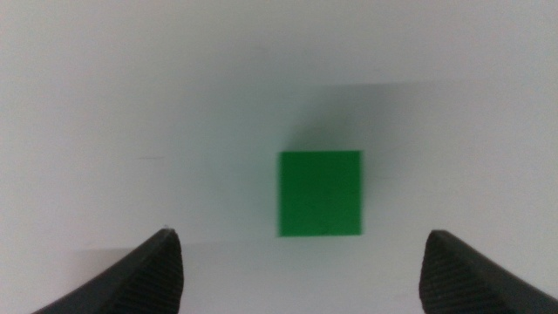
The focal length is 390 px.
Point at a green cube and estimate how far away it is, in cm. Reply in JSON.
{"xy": [320, 188], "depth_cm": 23.9}
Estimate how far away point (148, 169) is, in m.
0.273
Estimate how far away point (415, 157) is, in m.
0.279
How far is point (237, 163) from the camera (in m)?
0.275
